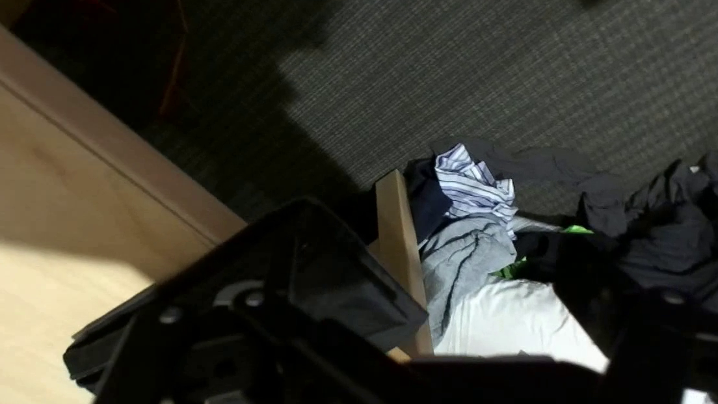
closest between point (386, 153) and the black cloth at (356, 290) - The black cloth at (356, 290)
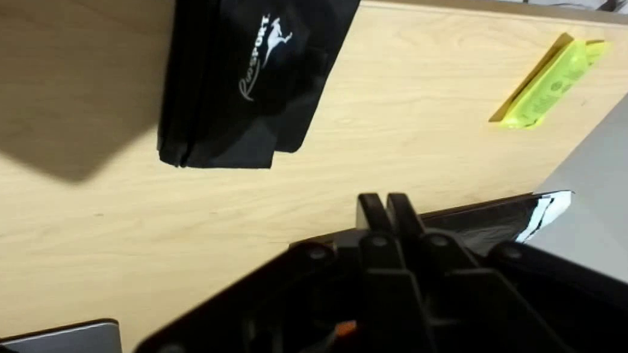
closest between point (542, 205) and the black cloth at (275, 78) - The black cloth at (275, 78)
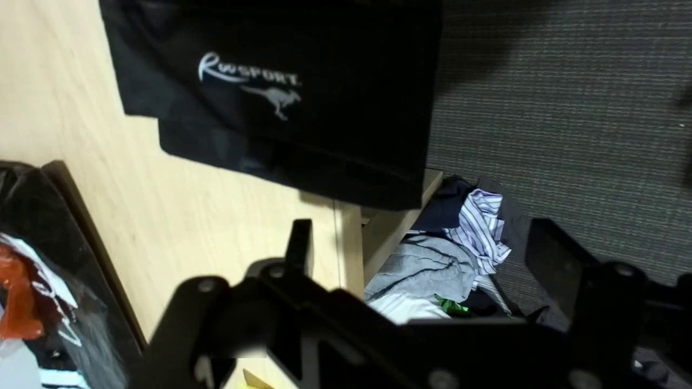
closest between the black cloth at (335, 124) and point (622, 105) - The black cloth at (335, 124)
